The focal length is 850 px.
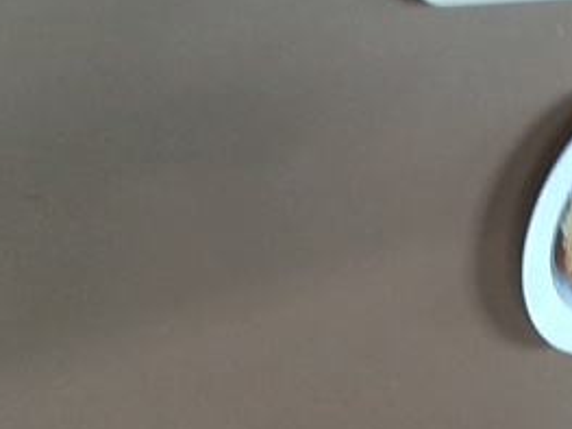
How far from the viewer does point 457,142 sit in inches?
21.82

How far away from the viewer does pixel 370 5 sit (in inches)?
19.27

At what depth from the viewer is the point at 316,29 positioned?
479 mm

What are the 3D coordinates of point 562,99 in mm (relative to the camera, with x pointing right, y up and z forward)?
(194, 81, 585)

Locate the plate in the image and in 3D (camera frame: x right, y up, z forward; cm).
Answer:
(560, 319), at (20.9, -8.0, 62.4)

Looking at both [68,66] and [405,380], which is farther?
[405,380]

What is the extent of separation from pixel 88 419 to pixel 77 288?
0.085 metres

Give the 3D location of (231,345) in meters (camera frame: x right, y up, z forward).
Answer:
(-0.033, -0.082, 0.526)

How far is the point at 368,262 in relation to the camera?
0.555m

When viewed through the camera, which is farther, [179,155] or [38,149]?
[179,155]

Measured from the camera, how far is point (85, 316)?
1.555 feet

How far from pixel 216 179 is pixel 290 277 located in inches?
3.40

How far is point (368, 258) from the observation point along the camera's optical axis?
21.80 inches

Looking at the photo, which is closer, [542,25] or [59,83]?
[59,83]

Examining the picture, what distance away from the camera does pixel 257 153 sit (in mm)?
489

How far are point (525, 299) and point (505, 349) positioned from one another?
0.243ft

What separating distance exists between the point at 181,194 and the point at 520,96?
9.61 inches

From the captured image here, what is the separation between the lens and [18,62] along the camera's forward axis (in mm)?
413
